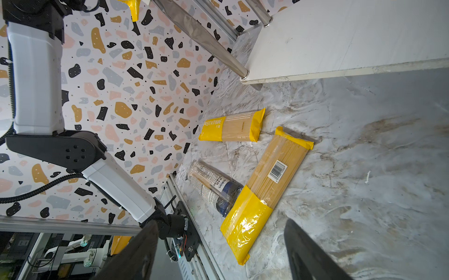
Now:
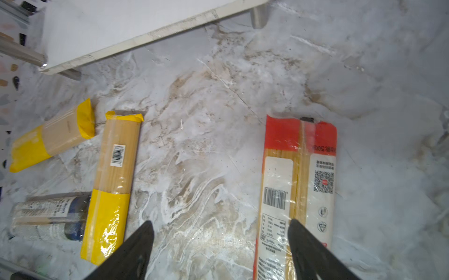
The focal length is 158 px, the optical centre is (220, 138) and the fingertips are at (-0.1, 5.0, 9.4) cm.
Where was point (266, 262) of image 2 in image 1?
out of view
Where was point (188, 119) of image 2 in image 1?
[382, 176]
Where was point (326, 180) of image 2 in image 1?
out of view
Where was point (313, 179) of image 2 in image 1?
out of view
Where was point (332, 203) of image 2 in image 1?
out of view
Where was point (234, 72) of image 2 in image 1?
out of view
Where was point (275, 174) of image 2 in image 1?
out of view
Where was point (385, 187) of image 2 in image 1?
out of view
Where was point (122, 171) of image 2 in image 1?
[276, 187]
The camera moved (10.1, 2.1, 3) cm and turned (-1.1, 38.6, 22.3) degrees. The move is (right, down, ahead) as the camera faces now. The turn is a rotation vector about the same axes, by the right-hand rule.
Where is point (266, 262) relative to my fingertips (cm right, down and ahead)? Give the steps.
In image 1: out of view, so can't triangulate
Depth by eye ≈ 18.9 cm
Right of the camera ≈ 5.5 cm
Down from the camera ≈ 14.0 cm
Offset = (right, down, depth) − fingertips = (5.5, 14.0, 18.9) − (-0.1, 5.0, 9.4) = (5.6, 9.0, 9.5) cm
Between the fingers? no
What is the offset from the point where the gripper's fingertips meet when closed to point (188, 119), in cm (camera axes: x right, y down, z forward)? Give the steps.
In image 1: (382, 176)
Lens distortion: small
Corrected for the turn = (382, 176) rotated by (1.1, -38.6, -22.3) degrees = (242, 134)
Parallax in x = 242 − 188 = 54 px
Pixels from centre = 242 − 220 = 22 px
Depth = (focal length × move right − pixels from centre × move ahead) / parallax = (158 × 10.1 − 22 × 3) / 54 = (1595.8 − 66) / 54 = 1529.8 / 54 = 28.3 cm
Right of the camera ≈ -5.9 cm
Down from the camera ≈ -3.2 cm
Offset = (right, down, depth) − fingertips = (-5.9, -3.2, 28.3) − (-0.1, 5.0, 9.4) = (-5.8, -8.2, 18.9) cm
Between the fingers? no
